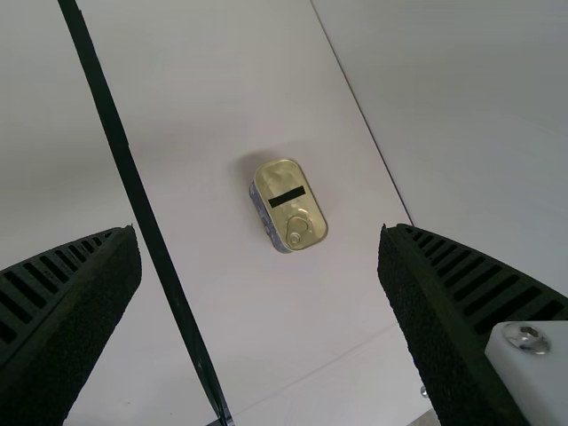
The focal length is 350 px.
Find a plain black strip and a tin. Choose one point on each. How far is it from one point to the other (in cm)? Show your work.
Plain black strip: pixel (111, 123), depth ≈ 38.9 cm
Tin: pixel (280, 193), depth ≈ 37.7 cm
Difference in the image plane ≈ 20.6 cm
Depth difference = 38.9 − 37.7 = 1.2 cm
Distance = √(difference in the image plane² + depth difference²) = √(20.6² + 1.2²) = 20.6 cm
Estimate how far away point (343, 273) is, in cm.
42.7
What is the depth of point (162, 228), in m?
0.380
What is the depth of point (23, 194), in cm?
34.9
